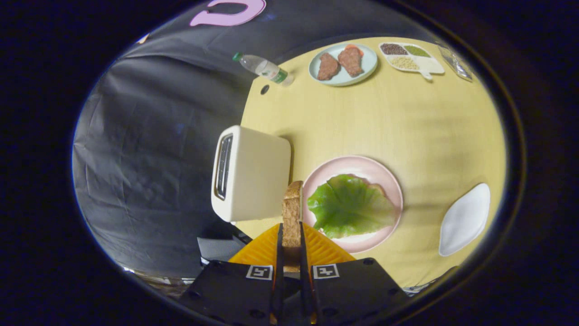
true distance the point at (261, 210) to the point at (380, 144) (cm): 28.4
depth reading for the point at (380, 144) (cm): 23.9
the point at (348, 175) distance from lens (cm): 26.4
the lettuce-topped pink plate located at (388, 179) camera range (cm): 21.1
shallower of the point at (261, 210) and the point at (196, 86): point at (261, 210)
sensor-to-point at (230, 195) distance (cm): 24.8
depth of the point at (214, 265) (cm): 6.1
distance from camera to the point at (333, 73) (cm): 30.3
